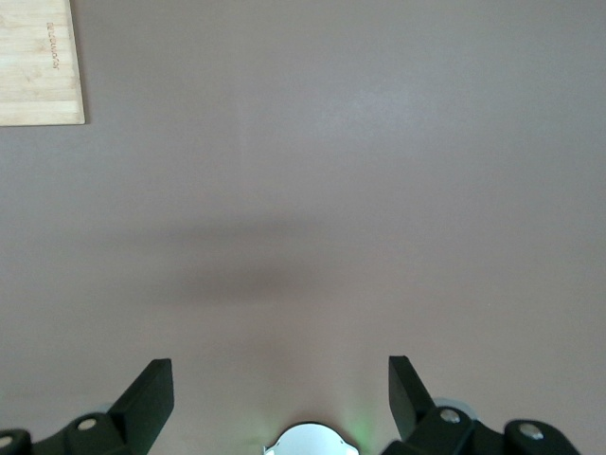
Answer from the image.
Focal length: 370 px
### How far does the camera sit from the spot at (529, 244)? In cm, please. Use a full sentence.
Relative to the camera, the spot at (529, 244) sits at a depth of 63.3 cm.

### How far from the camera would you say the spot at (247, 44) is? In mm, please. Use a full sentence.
The camera sees the spot at (247, 44) at a depth of 588 mm.

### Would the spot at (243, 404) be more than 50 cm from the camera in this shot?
yes

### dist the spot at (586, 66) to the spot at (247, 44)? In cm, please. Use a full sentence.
The distance from the spot at (586, 66) to the spot at (247, 44) is 54.0 cm.

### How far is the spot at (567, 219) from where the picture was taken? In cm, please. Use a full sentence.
Along the camera's viewing axis, the spot at (567, 219) is 62.2 cm out.

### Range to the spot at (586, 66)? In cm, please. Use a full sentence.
The spot at (586, 66) is at a depth of 57.6 cm.

